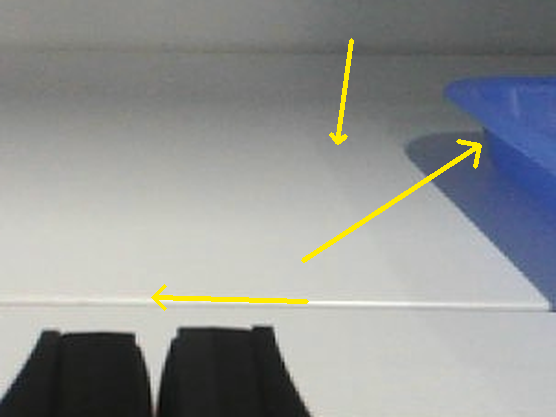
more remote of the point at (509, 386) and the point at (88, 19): point at (88, 19)
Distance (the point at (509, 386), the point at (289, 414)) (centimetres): 14.0
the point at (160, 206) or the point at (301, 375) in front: point at (301, 375)
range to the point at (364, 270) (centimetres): 27.7
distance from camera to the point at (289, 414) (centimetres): 9.7
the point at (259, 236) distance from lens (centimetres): 29.7
